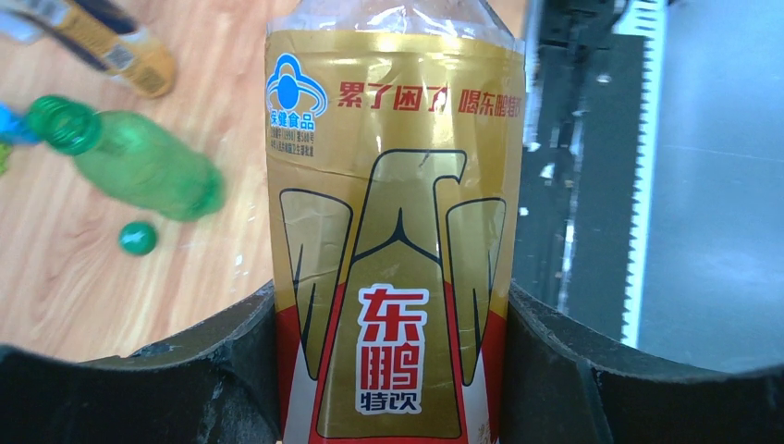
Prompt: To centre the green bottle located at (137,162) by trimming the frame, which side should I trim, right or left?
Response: Right

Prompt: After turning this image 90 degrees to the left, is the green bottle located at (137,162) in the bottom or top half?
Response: Bottom

